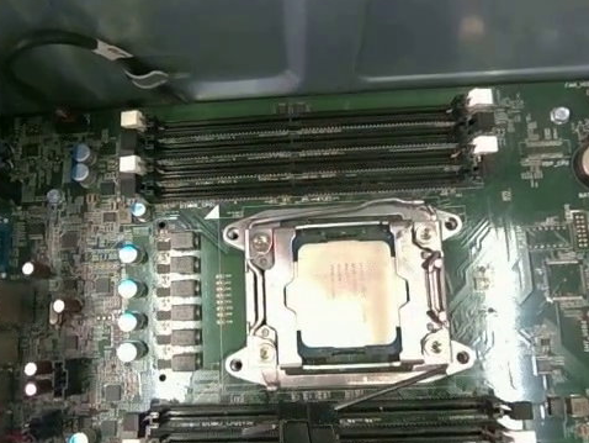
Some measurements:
The point at <428, 369> sits 20.2 centimetres from the camera.
The point at <497, 131> lies at a distance from the point at <85, 98> of about 18.7 centimetres.
In the real scene, the point at <143, 143> and the point at <580, 72> are separated by 19.8 centimetres, point to point.
The depth of the point at <275, 211> is 21.8 centimetres.
From where the picture was taken, the point at <497, 131> is about 22.3 centimetres away.
The point at <580, 72> lies at roughly 22.3 centimetres from the camera.
A straight line from the point at <428, 369> to the point at <370, 21> would be 13.8 centimetres long.
